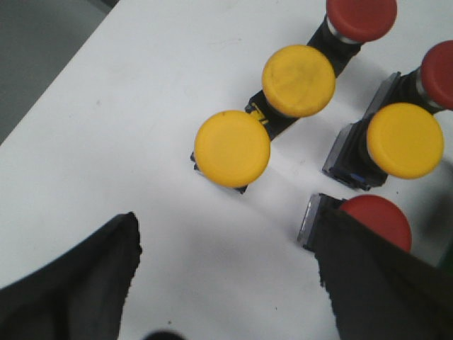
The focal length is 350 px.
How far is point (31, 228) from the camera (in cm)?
23.2
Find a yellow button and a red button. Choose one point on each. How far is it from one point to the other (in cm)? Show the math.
Yellow button: pixel (405, 137), depth ≈ 17.4 cm
Red button: pixel (362, 20), depth ≈ 18.4 cm
Gap across the image ≈ 6.4 cm
Depth gap = 18.4 - 17.4 = 1.0 cm
Straight-line distance = sqrt(gap across the image^2 + depth gap^2) = sqrt(6.4^2 + 1.0^2) = 6.5 cm
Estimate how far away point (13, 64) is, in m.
1.022
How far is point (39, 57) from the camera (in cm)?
102.9
